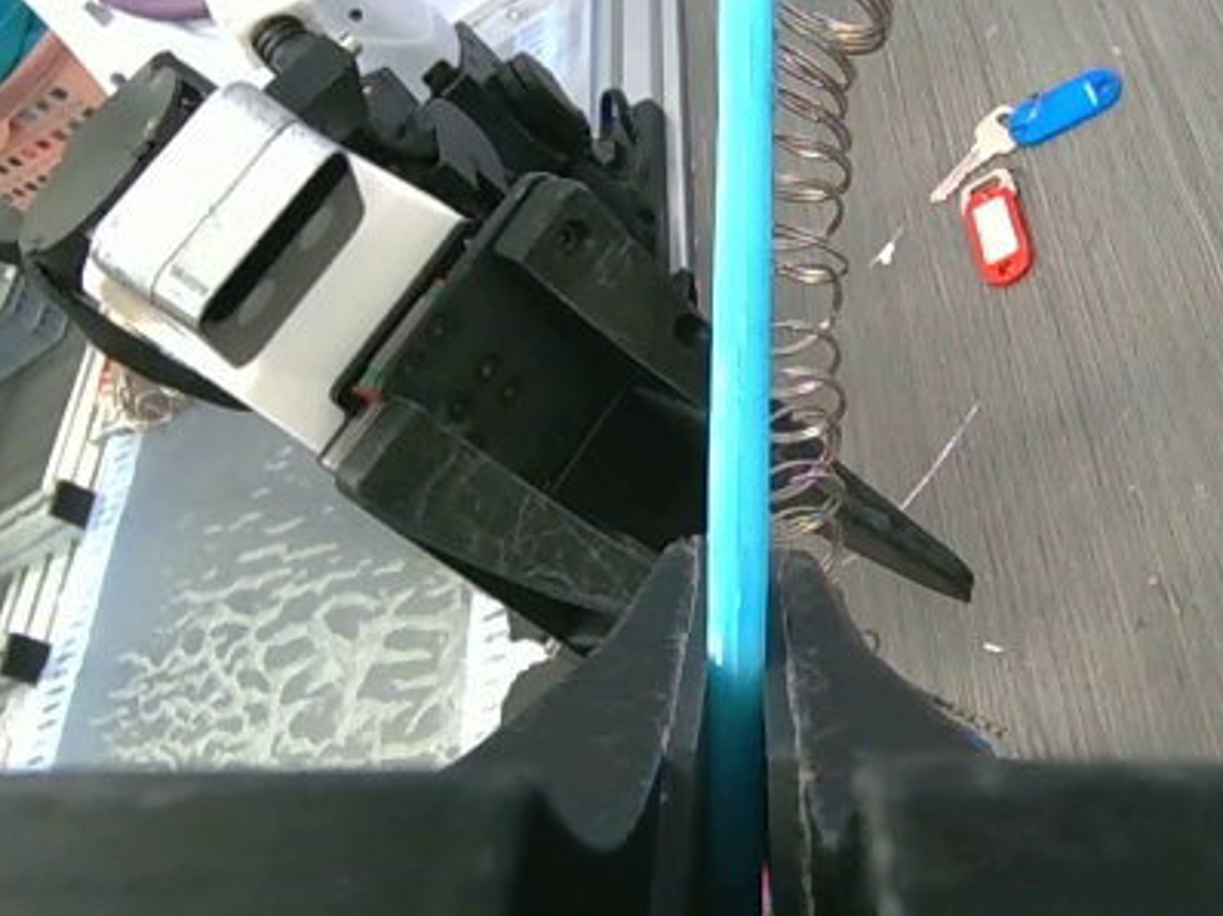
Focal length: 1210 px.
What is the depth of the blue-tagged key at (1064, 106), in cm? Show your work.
True span: about 4.9 cm
Opposite edges: (1009, 134), (1119, 79)
Span in pixels = sqrt((1119 - 1009)^2 + (134 - 79)^2) = 123 px
Distance from the camera = focal length * true span / span in pixels = 1210 * 4.9 / 123 = 48.2 cm
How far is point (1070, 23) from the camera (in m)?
0.53
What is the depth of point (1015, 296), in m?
0.47
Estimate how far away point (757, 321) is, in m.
0.11
